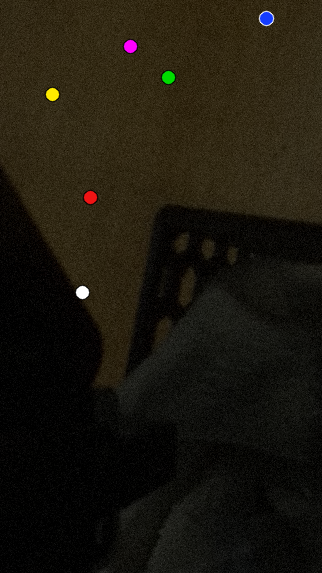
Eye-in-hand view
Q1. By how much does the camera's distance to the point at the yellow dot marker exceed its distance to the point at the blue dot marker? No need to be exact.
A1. About 6 cm further away.

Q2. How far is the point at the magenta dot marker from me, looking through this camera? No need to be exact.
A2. That's 35 cm.

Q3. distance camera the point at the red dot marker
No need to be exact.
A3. 36 cm or so.

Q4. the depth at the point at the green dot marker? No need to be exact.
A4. 34 cm, roughly.

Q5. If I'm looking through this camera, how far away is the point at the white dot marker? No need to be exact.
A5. About 36 cm from the camera.

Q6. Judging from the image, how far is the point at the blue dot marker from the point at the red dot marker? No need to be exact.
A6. approx 12 cm

